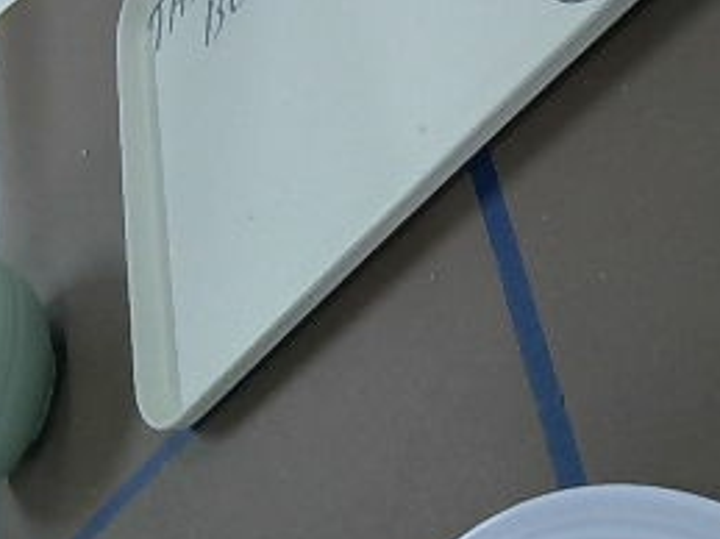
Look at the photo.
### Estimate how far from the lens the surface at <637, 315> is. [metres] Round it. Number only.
0.34

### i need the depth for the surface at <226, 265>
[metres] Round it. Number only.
0.53

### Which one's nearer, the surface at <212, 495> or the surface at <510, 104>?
surface at <510, 104>

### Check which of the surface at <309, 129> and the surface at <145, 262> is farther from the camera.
surface at <145, 262>

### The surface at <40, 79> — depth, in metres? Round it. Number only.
0.79

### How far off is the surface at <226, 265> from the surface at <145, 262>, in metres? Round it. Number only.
0.07

